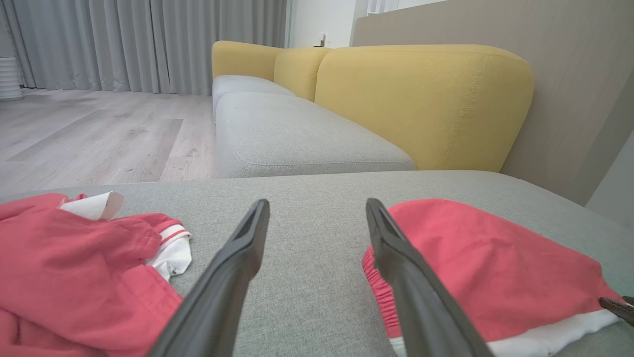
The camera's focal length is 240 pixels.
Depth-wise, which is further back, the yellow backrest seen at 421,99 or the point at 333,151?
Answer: yellow backrest seen at 421,99
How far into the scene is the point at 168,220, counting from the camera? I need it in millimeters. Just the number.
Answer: 243
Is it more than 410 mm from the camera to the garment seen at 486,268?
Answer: no
